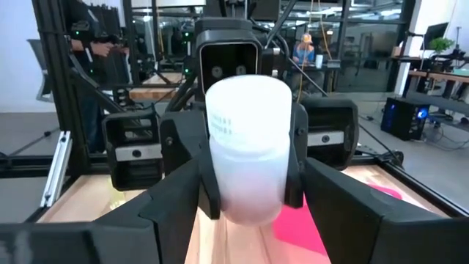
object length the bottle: 64 millimetres
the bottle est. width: 31 millimetres
